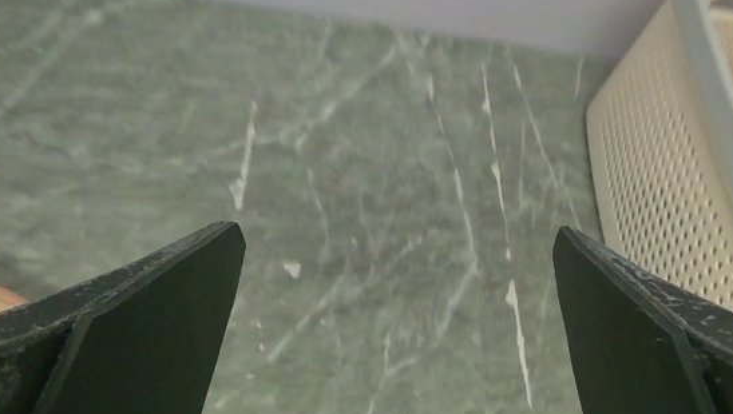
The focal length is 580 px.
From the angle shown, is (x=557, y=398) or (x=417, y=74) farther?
(x=417, y=74)

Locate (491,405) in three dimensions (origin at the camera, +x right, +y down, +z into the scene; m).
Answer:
(0.093, 0.146, 0.429)

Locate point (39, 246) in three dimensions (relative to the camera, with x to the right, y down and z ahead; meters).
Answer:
(-0.226, 0.027, 0.425)

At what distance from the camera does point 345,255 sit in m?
0.462

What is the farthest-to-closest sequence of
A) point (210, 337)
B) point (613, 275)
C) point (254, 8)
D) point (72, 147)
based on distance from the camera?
point (254, 8) > point (72, 147) > point (210, 337) > point (613, 275)

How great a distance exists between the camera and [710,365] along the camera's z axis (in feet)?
0.223

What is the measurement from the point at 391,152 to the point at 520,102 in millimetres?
158

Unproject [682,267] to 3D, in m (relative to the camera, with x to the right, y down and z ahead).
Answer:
(0.227, 0.044, 0.396)

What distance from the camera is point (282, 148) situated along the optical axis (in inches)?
19.52

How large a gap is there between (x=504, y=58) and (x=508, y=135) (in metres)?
0.102

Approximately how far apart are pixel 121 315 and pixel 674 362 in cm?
8.4

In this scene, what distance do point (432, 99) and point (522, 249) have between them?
0.550ft

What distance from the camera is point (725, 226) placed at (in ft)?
1.163

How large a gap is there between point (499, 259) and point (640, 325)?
401 mm

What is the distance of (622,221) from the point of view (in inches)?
18.67

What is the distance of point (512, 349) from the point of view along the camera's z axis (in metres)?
0.451

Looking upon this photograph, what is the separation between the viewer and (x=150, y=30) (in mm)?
527

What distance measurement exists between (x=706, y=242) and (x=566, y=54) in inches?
12.40

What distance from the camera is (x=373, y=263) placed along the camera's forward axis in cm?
46.3

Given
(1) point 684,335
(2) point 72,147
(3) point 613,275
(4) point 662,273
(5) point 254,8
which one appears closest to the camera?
(1) point 684,335

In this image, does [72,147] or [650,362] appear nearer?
[650,362]

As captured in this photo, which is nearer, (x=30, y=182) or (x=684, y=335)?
(x=684, y=335)

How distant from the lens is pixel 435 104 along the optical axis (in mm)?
549
